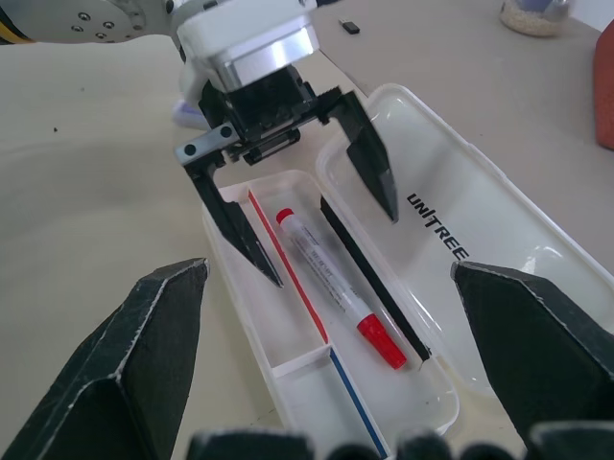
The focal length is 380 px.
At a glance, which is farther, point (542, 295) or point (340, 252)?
point (340, 252)

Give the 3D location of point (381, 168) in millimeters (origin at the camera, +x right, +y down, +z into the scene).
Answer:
(43, -37, 216)

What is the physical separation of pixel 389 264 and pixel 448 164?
0.072 m

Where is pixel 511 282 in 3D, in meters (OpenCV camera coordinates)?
(0.042, 0.010, 0.076)

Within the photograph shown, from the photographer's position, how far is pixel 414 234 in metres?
0.236

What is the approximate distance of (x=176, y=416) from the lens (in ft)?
0.247

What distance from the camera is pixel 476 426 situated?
20.0 cm

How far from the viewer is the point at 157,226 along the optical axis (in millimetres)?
266

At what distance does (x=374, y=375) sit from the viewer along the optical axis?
0.700 ft

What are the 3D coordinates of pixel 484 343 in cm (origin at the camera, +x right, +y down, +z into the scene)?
(4.2, 2.6, 8.9)

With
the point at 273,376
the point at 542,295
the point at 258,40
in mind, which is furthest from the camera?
the point at 273,376

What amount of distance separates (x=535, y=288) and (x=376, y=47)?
44.4 centimetres

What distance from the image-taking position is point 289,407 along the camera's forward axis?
200 mm

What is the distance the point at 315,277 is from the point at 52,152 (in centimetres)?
23.9

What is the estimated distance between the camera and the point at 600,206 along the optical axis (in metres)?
0.305

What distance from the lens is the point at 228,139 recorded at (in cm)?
19.1

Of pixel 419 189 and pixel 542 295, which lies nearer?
pixel 542 295

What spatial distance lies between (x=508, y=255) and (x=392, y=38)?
0.365m

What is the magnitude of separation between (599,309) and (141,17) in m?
0.284

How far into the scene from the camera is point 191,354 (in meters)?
0.086

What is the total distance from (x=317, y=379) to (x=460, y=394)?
8.0 cm

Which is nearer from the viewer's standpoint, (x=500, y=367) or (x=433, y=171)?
(x=500, y=367)

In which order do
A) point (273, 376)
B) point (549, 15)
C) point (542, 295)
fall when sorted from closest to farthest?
point (542, 295)
point (273, 376)
point (549, 15)
